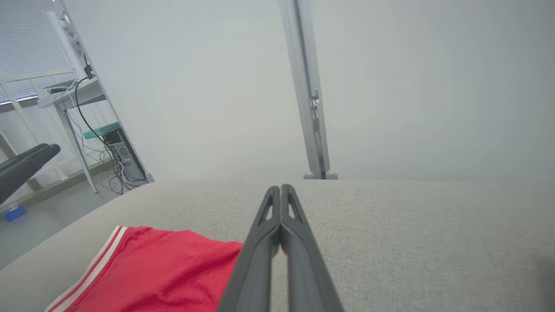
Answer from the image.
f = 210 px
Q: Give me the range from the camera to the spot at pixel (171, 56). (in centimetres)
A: 83 cm
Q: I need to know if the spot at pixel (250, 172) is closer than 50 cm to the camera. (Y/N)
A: N
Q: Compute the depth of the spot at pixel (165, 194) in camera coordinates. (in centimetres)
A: 55 cm
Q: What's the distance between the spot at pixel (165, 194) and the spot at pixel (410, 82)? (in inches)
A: 27 in
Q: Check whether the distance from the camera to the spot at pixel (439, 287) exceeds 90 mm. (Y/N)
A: Y
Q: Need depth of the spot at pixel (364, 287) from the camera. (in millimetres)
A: 207 mm
